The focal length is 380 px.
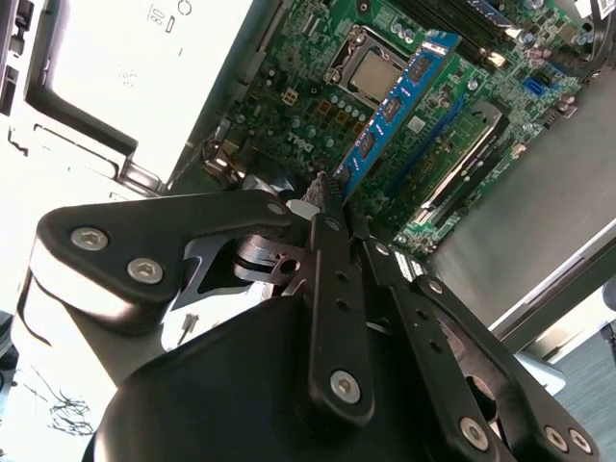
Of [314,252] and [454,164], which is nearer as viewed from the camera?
[314,252]

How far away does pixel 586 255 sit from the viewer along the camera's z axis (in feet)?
0.758

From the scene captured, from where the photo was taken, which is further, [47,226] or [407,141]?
[407,141]

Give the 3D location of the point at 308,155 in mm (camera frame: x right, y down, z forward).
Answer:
(2, -68, 360)

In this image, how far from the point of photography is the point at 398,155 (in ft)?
1.173

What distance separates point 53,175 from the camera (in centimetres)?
20.9

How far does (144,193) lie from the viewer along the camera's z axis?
0.715 ft

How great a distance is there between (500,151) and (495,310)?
0.479ft

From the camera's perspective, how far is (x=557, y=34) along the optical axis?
0.303 meters

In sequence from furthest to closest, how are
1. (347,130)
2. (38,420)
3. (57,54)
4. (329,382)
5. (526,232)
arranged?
(38,420) > (347,130) > (526,232) > (57,54) > (329,382)

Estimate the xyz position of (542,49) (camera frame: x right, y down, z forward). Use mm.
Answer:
(193, -146, 309)

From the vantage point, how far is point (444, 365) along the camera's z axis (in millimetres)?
82

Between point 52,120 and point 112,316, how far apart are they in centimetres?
17.3

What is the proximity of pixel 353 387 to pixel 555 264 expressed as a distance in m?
0.237

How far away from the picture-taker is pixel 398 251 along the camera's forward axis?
15.68 inches

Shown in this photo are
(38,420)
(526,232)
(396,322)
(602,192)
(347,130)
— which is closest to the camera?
(396,322)

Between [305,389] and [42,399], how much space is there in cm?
207.2

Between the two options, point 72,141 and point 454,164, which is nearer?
point 72,141

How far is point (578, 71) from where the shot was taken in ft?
0.938

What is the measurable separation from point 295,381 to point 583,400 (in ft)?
7.982

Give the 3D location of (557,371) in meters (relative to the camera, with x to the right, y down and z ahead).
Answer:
(0.326, 0.186, 0.489)

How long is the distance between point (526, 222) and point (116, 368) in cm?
32.7

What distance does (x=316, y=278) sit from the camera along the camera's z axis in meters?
0.092
